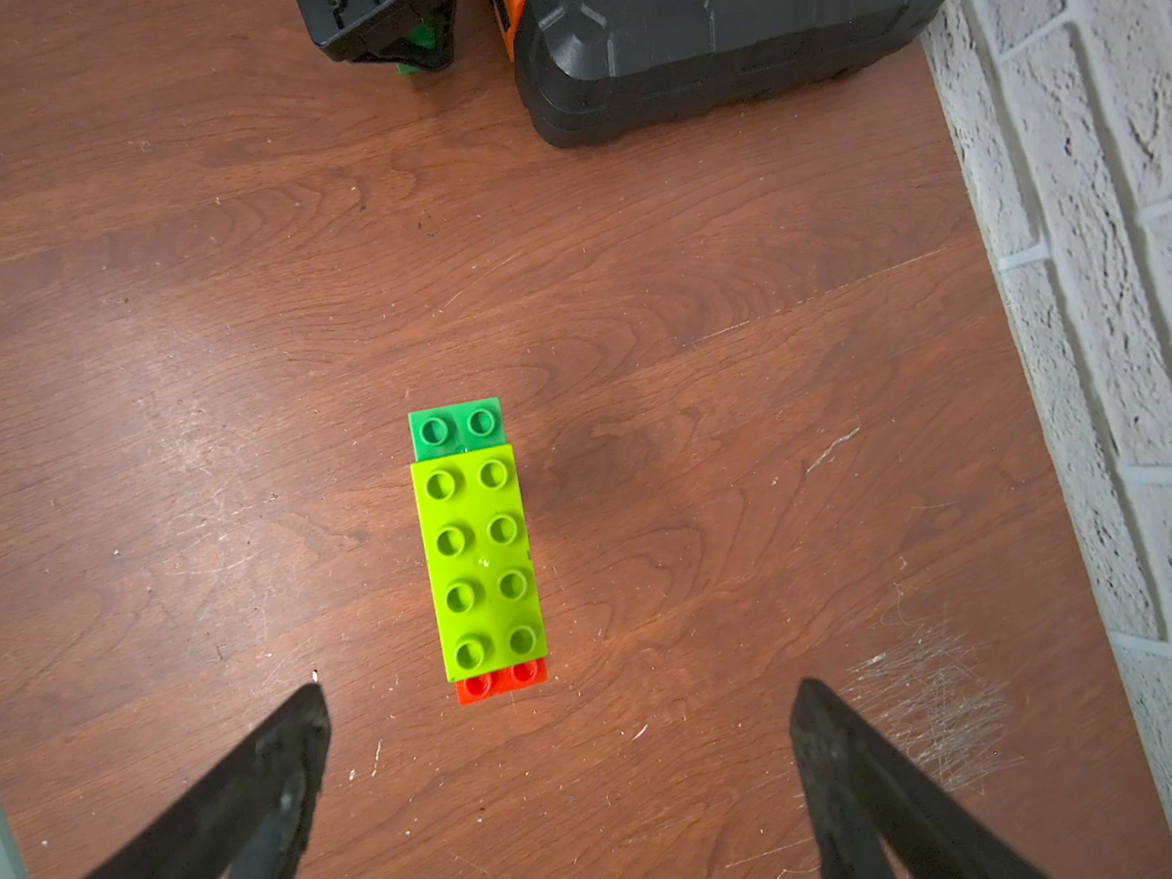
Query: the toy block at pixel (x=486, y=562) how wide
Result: Around 3.1 cm.
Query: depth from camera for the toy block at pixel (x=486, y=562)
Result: Around 15.1 cm.
